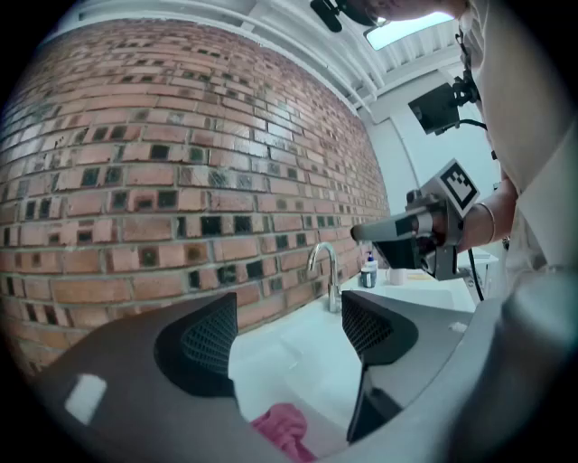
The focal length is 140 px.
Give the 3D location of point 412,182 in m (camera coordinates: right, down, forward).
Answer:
(1.247, -0.483, 1.071)

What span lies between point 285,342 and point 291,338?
19 millimetres

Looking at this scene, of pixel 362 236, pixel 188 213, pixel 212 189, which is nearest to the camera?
pixel 362 236

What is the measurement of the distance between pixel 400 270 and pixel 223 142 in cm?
84.9

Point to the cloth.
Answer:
[284, 429]

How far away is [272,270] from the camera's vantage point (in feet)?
1.233

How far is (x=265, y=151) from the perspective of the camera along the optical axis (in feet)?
1.343

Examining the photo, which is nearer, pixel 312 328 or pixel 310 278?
pixel 312 328

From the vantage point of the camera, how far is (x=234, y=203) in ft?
1.089

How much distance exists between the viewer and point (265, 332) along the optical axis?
31.8 cm

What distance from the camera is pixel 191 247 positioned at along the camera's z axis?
0.852 ft

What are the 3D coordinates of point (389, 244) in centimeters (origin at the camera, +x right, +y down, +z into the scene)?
(14.4, 2.2, 17.0)

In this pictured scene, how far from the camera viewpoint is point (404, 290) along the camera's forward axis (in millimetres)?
471

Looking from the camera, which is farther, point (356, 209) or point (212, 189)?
point (356, 209)

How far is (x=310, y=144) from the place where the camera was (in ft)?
1.853

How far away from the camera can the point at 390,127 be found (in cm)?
114.1

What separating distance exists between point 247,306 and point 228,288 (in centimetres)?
7.0

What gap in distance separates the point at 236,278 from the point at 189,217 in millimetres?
182
